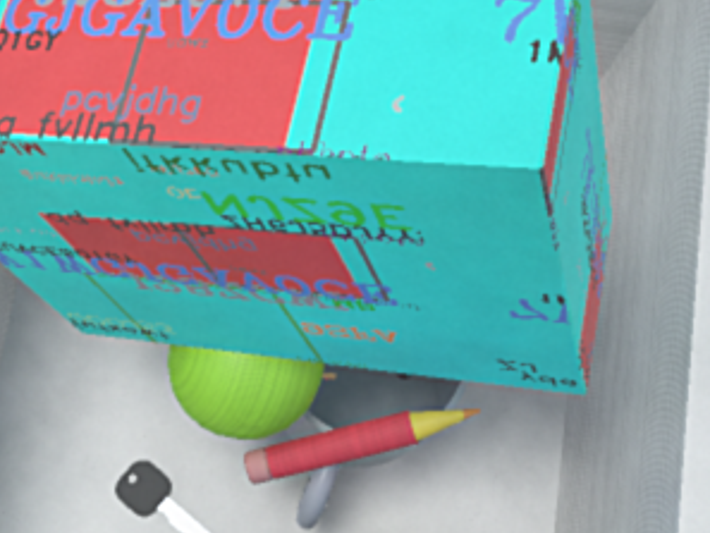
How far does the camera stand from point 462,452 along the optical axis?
0.593 m

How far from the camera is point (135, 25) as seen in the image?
32.6 centimetres

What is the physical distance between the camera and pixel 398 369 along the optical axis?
433mm

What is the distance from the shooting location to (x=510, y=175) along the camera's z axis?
11.26 inches

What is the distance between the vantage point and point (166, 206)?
34.1cm
